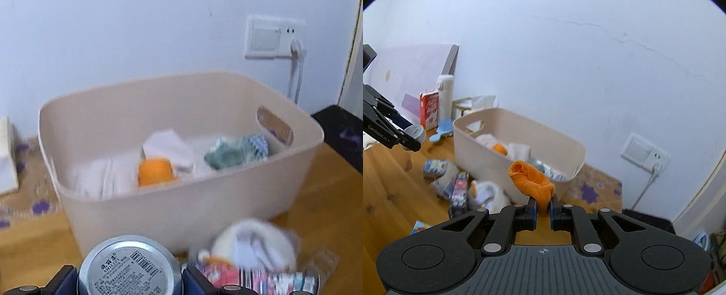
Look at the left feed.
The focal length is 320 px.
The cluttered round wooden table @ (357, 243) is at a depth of 0.359 m.
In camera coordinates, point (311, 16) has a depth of 0.645 m.
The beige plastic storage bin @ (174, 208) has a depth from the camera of 0.259 m.
